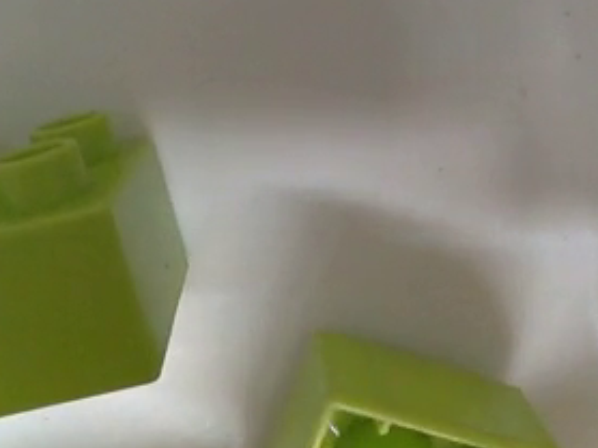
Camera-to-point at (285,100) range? Maybe 10.9 centimeters.
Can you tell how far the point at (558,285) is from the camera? It's about 11.9 centimeters away.
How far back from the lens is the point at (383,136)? Roughly 11.1 centimeters.
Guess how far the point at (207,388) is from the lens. Close to 12.1 centimeters.
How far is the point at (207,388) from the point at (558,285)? I'd say 5.2 centimeters.
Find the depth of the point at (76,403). The camera is 12.1 centimeters from the point at (76,403).
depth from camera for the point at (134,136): Depth: 10.9 centimeters.
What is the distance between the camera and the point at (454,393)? Estimated at 11.3 centimeters.
